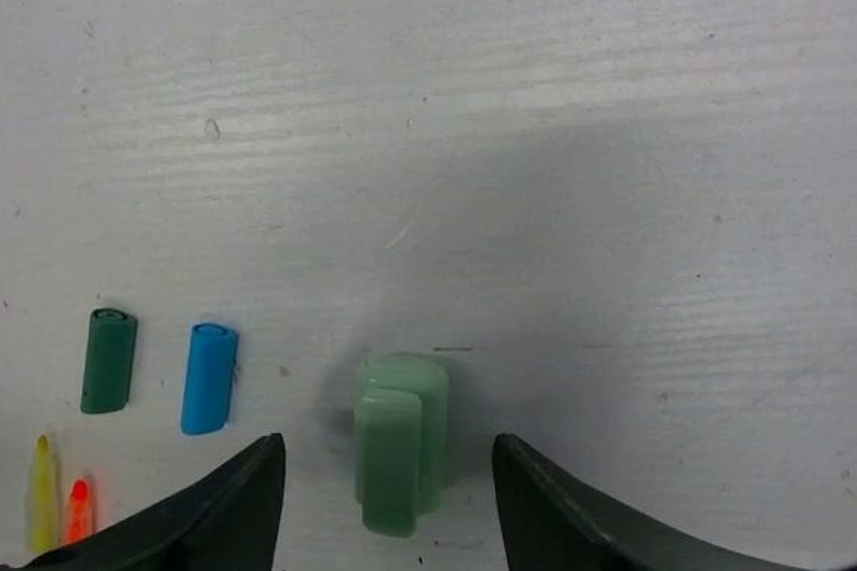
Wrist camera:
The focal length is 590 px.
Along the viewing direction, how far away is the blue cap, in millimetres?
Answer: 159
What's the depth of the orange pen near (80,506) in this frame, in millimetres?
Answer: 190
Relative to where the hand is now, is the blue cap left or right?
Answer: left
Where is the orange pen near (80,506) left-right relative to the gripper fingers, and how far, in millimetres?
Answer: left 102
